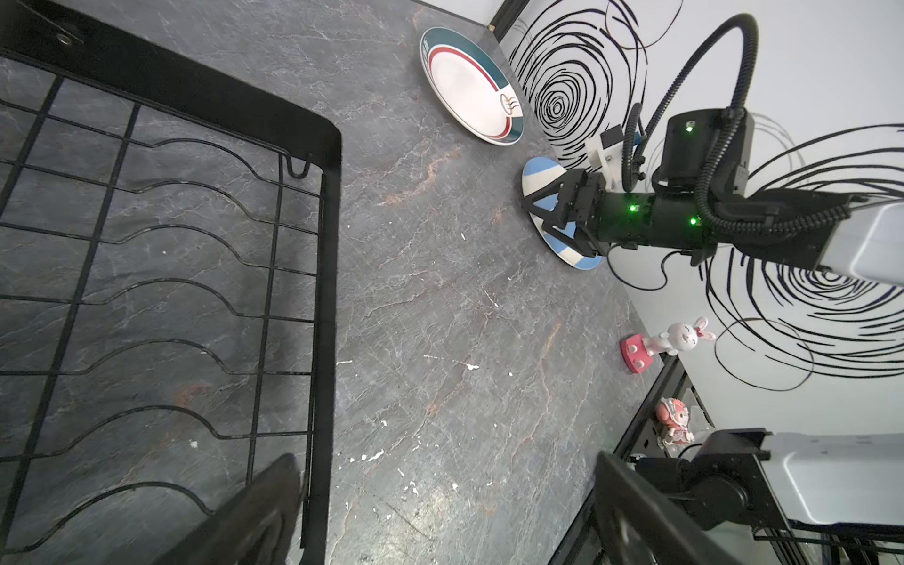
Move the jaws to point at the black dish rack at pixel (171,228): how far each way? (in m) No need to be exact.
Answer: For a straight-on approach to the black dish rack at pixel (171,228), shift the end effector 0.19 meters left and 0.02 meters up.
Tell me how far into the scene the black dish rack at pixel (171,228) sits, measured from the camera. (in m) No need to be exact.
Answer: In this image, the depth of the black dish rack at pixel (171,228) is roughly 0.22 meters.
